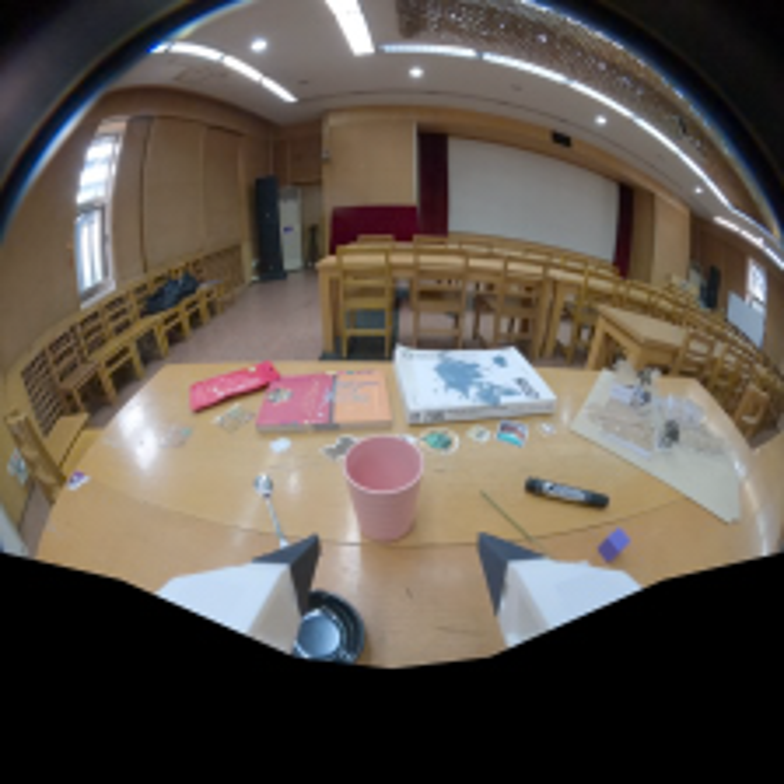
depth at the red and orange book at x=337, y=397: 53.9cm
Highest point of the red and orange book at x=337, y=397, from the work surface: 1.8cm
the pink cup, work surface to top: 10.1cm
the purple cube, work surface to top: 2.7cm
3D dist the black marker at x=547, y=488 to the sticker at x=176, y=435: 61.6cm
